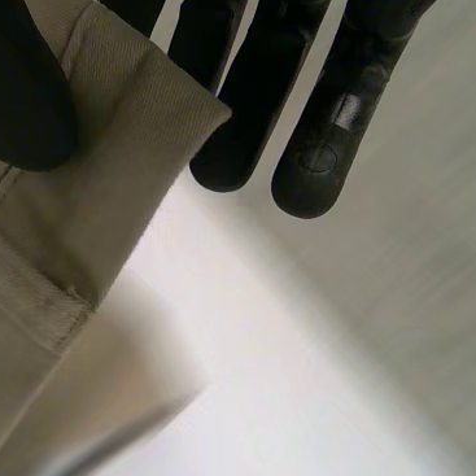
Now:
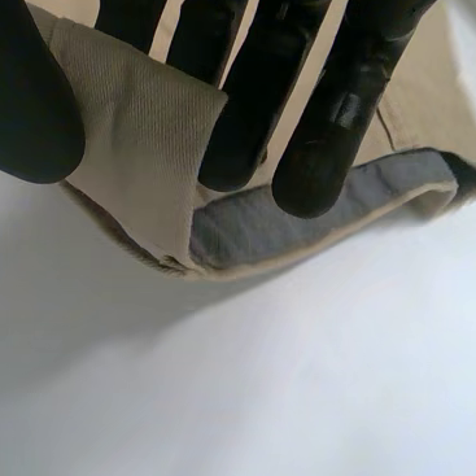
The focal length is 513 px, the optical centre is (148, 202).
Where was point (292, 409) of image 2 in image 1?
out of view
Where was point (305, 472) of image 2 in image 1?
out of view
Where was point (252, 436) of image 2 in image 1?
out of view
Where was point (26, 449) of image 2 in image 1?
out of view
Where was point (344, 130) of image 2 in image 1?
on the gripper
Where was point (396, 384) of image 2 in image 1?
out of view
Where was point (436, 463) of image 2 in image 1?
out of view
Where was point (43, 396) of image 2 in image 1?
out of view
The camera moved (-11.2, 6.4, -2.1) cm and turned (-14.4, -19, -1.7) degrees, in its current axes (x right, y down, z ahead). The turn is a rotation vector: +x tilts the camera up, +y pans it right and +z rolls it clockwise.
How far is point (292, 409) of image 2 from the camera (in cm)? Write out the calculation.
Match in image 1: out of view, so can't triangulate
Estimated depth ≈ 20.4 cm
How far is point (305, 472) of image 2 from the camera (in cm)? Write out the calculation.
Match in image 1: out of view, so can't triangulate
Estimated depth ≈ 19.4 cm
